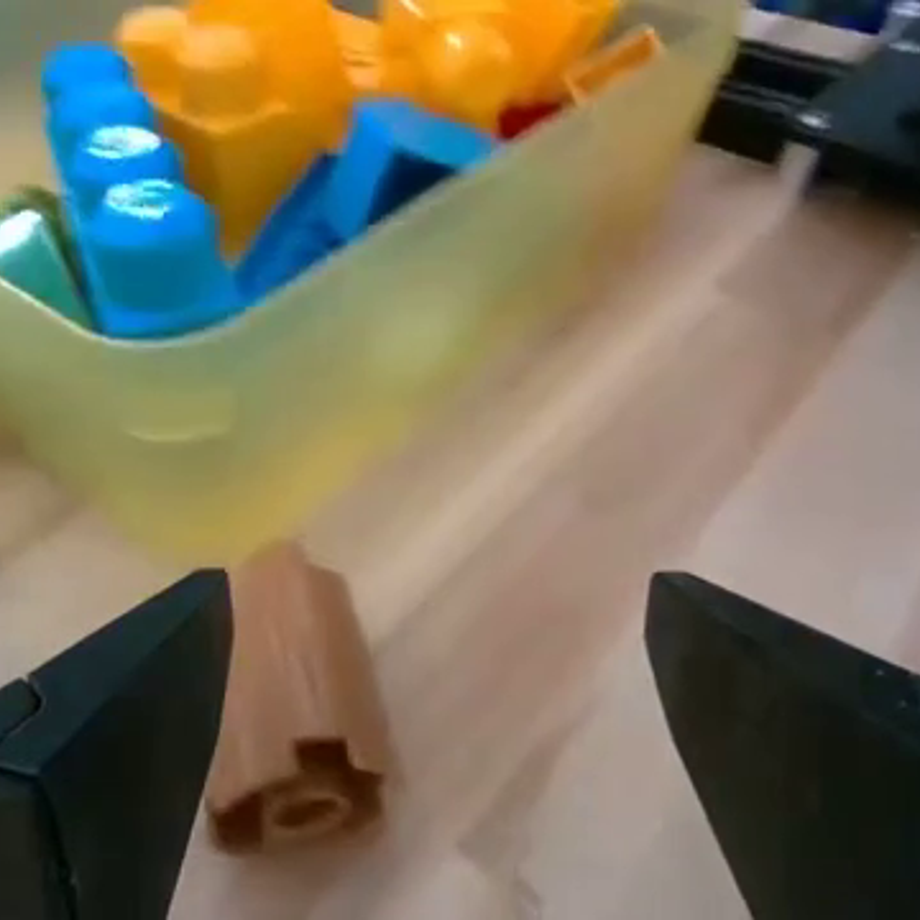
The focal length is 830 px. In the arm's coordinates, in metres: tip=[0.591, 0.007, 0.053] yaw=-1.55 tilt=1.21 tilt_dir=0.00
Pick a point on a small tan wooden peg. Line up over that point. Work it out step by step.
Small tan wooden peg: pixel (297, 704)
Going straight down, the gripper lands at: (420, 807)
Offset right in the picture ≈ -0.021 m
Offset up in the picture ≈ 0.001 m
Picture right, in the arm's axes = (cos(yaw), sin(yaw)) = (cos(-1.55), sin(-1.55)) = (0.021, -1.000)
Picture up, in the arm's axes = (-sin(yaw), cos(yaw)) = (1.000, 0.021)
Move = offset right × picture right + offset up × picture up = -0.021 × (0.021, -1.000) + 0.001 × (1.000, 0.021) = (0.001, 0.021) m
Target = tip + move = (0.591, 0.007) + (0.001, 0.021) = (0.592, 0.028) m
Length of the move = √(0.001² + 0.021²) = 0.021 m
Lined up before the move (within 0.02 m)? 0.021 ≥ 0.02, so no
